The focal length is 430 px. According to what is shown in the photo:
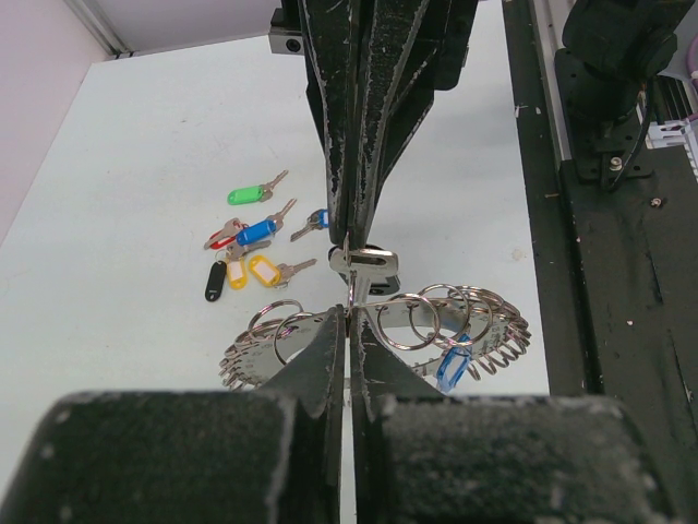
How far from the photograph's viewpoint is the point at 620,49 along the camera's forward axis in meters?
0.36

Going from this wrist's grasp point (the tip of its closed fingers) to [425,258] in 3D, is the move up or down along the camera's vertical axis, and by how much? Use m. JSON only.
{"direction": "up", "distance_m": 0.025}

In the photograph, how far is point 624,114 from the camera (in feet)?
1.45

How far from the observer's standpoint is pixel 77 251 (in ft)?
1.83

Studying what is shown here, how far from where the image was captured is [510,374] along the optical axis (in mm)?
377

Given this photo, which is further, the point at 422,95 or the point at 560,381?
the point at 560,381

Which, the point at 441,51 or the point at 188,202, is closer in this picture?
the point at 441,51

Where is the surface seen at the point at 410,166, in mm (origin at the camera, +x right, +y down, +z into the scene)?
(68, -116, 501)

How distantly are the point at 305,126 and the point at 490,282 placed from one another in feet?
1.05

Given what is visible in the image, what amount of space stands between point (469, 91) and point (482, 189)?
0.500ft

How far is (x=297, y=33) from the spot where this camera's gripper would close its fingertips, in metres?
0.12

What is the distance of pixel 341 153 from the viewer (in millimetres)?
129

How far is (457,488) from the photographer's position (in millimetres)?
30

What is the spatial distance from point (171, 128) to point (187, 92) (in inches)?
2.87

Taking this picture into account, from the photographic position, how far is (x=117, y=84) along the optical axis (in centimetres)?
70.9

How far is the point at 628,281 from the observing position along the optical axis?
1.270 feet

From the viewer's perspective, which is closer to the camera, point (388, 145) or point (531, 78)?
point (388, 145)

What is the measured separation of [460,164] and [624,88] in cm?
17.1

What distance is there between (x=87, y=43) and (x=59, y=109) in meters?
0.15

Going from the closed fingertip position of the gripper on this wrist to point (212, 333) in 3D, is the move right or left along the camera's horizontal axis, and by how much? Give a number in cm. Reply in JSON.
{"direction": "left", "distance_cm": 15.0}

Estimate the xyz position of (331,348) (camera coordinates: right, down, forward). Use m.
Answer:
(-0.005, 0.020, 0.104)

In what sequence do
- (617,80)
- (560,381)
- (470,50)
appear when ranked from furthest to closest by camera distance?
(470,50) > (617,80) > (560,381)

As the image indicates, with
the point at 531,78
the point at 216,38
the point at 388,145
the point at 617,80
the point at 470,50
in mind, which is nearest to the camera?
the point at 388,145

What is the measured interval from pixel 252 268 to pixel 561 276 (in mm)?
324

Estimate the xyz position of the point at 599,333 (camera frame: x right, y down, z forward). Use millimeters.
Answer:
(217, 60, 373)

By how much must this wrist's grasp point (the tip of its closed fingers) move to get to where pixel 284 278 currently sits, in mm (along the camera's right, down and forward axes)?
(-73, -3, 318)

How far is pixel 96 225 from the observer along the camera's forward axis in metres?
0.57
